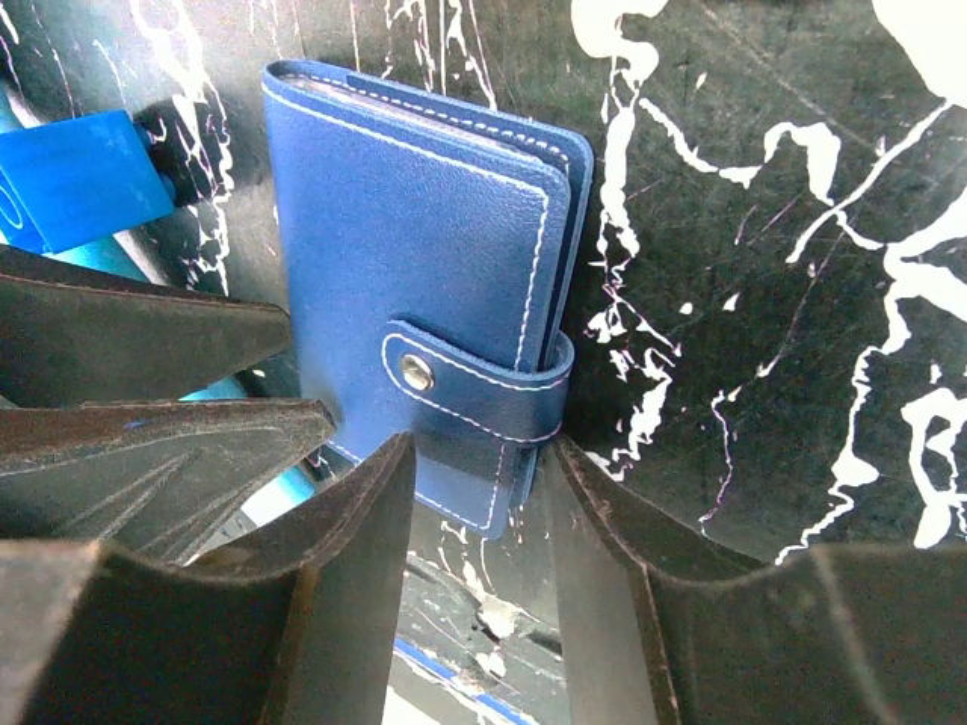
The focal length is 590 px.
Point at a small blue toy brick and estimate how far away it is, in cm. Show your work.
Position in the image: (82, 182)
Edges: (67, 121), (91, 240)
Size in the image = sqrt((91 - 67)**2 + (240 - 121)**2) = 121 px
Real size ~ 3.3 cm
Distance from the camera = focal length * real size / size in the image = 590 * 3.3 / 121 = 16.1 cm
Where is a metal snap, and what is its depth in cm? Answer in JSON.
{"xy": [414, 369], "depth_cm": 13.4}
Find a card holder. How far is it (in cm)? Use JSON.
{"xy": [431, 210], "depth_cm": 11.2}
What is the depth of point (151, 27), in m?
0.157
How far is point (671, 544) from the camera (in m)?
0.079
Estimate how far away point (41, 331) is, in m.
0.153
